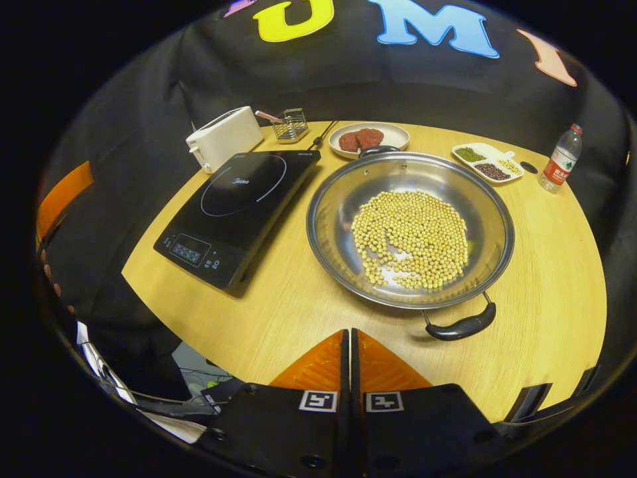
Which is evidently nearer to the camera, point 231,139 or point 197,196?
point 197,196

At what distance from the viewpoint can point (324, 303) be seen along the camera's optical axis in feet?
0.85

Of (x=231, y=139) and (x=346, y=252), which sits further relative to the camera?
(x=231, y=139)

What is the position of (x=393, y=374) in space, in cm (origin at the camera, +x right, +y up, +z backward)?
(3.3, -7.5, -7.9)

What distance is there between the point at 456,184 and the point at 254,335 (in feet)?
1.29

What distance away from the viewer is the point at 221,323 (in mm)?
270

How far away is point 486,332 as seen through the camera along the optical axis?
6.88 inches

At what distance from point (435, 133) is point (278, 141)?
19.18 inches

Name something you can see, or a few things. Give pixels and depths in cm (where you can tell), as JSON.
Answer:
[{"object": "wooden table", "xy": [543, 279]}, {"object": "white toaster", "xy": [222, 137], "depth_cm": 48.6}, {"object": "steel pot", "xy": [330, 220], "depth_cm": 29.1}, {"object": "wire holder", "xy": [291, 124]}, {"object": "bottle", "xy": [561, 159]}, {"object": "black induction cooktop", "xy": [237, 206], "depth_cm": 34.3}]

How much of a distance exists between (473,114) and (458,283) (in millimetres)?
602

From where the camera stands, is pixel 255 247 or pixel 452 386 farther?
pixel 255 247

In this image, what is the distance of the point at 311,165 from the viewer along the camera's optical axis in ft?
1.27

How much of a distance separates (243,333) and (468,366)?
0.952ft

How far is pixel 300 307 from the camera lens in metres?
0.26

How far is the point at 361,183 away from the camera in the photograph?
326mm

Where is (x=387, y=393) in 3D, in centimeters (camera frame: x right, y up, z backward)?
(2.4, -6.9, -6.0)

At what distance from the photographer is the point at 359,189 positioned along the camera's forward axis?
1.071 ft

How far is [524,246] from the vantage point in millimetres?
223
